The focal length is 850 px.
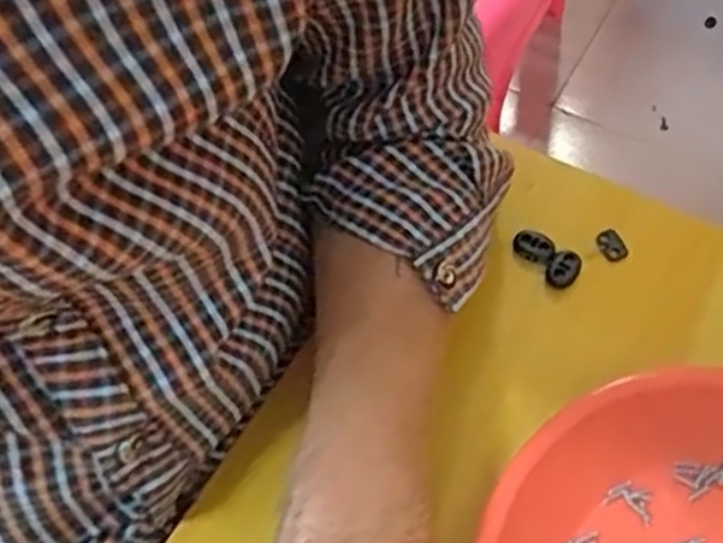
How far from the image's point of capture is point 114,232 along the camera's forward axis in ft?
0.819

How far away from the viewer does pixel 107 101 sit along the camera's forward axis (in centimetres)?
21.6

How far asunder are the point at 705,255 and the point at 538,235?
8.9 cm

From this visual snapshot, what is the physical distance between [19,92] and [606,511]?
281mm

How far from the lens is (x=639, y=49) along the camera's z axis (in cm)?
111.5

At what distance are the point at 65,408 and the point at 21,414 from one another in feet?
0.043

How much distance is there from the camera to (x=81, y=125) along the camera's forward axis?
8.39 inches

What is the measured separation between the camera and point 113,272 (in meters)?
0.256

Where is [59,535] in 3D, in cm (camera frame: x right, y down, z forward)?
(-11.2, 10.0, 37.8)

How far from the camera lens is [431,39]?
1.073 ft

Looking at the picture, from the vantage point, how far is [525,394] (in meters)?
0.398

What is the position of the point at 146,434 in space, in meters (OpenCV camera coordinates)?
(-0.075, 0.058, 0.345)

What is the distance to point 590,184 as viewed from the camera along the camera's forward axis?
0.452m

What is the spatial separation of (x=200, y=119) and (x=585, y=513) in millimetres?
237

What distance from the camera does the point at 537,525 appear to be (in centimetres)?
35.7

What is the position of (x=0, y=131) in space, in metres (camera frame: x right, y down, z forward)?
(-0.076, -0.031, 0.204)

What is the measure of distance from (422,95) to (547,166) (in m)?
0.121

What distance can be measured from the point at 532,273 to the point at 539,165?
0.067 meters
